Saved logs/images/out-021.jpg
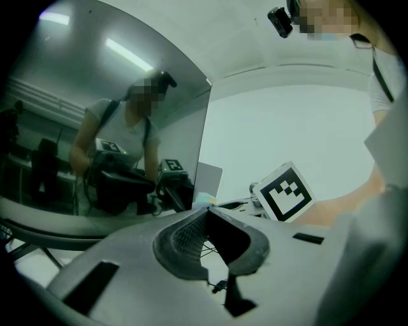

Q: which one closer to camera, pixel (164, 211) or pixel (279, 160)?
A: pixel (164, 211)
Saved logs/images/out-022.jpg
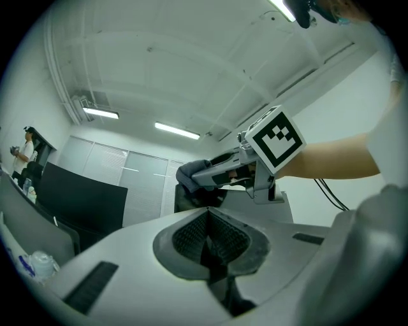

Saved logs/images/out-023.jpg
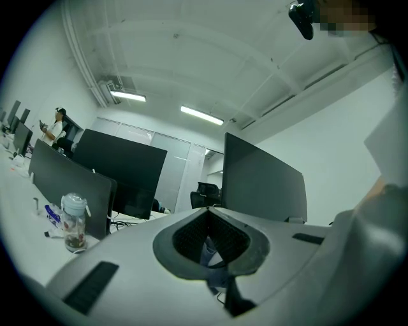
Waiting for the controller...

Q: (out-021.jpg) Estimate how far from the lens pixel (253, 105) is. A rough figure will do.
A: 1369 millimeters
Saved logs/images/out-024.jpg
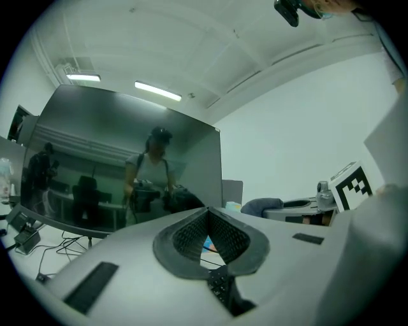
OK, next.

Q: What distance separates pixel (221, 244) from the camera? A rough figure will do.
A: 77 millimeters
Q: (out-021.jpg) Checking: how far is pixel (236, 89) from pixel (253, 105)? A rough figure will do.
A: 917 millimeters
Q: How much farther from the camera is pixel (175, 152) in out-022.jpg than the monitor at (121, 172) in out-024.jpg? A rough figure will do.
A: 2746 millimeters
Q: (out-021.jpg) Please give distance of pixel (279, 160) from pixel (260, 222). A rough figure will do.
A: 1294 millimeters
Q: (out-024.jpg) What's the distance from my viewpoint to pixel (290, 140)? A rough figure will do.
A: 1026 millimeters
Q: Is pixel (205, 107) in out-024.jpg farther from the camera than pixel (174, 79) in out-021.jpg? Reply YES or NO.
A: YES
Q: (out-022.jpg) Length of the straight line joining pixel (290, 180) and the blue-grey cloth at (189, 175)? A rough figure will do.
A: 1840 millimeters
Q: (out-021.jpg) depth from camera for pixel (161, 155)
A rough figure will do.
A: 136 millimeters
